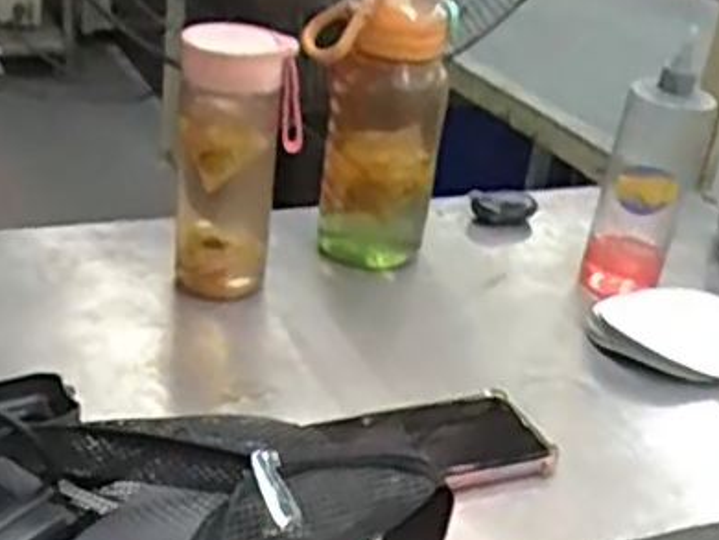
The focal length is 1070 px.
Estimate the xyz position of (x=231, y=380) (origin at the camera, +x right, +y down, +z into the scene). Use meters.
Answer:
(-0.087, 0.075, 0.722)

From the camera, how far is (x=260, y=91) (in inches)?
29.01

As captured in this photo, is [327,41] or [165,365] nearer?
[165,365]

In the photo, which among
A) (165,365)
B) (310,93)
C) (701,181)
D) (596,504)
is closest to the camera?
(596,504)

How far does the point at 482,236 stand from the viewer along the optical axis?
987mm

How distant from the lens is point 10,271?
0.84 metres

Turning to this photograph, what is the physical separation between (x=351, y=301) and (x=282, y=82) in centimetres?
19.2

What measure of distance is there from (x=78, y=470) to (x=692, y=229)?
2.386 ft

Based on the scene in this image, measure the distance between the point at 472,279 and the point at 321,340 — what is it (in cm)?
16.7

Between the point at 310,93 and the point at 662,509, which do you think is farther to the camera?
the point at 310,93

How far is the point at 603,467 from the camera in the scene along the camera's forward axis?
68.2 centimetres

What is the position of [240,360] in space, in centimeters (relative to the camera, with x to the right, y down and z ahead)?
(-8.4, 6.4, 74.6)

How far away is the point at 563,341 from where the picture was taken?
81.4cm

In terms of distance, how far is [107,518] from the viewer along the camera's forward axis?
49.7 centimetres

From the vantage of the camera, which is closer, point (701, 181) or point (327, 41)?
point (327, 41)

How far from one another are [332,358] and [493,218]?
0.955 feet

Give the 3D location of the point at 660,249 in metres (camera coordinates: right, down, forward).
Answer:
(0.244, -0.016, 0.887)

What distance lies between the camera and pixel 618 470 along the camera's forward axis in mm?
681

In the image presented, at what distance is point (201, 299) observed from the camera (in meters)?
0.80

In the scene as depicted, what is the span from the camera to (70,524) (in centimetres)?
47.9

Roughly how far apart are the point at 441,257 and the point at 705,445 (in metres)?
0.29

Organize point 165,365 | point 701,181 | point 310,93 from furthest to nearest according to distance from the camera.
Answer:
point 701,181 → point 310,93 → point 165,365

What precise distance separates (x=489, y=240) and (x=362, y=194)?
0.18m
